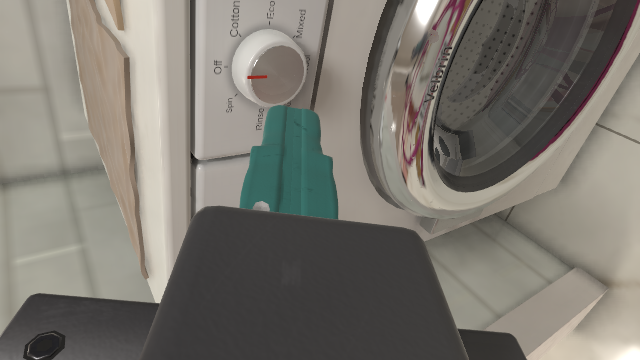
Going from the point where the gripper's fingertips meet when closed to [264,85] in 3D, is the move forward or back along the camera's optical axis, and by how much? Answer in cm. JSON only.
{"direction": "forward", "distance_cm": 9.8}

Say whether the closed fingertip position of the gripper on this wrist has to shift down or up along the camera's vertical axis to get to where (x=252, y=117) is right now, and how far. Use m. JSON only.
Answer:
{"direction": "up", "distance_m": 0.025}

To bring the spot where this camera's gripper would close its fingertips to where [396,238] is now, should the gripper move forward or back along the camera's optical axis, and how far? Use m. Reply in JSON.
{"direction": "back", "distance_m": 0.116}

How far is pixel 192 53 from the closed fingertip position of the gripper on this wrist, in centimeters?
12.9

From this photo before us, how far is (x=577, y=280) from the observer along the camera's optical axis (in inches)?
32.50

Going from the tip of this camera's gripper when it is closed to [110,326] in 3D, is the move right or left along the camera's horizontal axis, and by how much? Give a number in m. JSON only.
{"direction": "left", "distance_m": 0.019}

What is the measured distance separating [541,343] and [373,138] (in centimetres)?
54.2

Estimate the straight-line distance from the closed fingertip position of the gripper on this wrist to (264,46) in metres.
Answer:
0.107

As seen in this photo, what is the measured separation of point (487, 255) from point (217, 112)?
763 mm

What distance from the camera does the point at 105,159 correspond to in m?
0.544

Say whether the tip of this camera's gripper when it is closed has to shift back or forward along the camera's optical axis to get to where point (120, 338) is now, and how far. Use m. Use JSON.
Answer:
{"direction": "back", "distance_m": 0.111}

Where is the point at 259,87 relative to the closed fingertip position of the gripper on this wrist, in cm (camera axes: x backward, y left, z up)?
(-9.7, 2.9, 3.9)

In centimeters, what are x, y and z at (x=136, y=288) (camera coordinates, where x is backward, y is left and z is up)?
(-62.6, 29.7, -17.5)

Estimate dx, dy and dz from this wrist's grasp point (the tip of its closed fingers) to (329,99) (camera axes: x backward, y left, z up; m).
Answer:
(-0.172, -0.020, 0.047)

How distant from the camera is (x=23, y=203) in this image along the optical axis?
73.8cm

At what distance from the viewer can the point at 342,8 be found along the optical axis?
0.295m

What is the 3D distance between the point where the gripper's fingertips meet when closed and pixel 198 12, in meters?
0.123

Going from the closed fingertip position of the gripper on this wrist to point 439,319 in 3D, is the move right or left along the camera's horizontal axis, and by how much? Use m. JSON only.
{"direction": "right", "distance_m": 0.025}

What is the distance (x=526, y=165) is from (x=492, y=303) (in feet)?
1.022

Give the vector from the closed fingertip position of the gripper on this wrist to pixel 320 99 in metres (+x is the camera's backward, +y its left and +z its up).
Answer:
(-0.166, -0.012, 0.046)
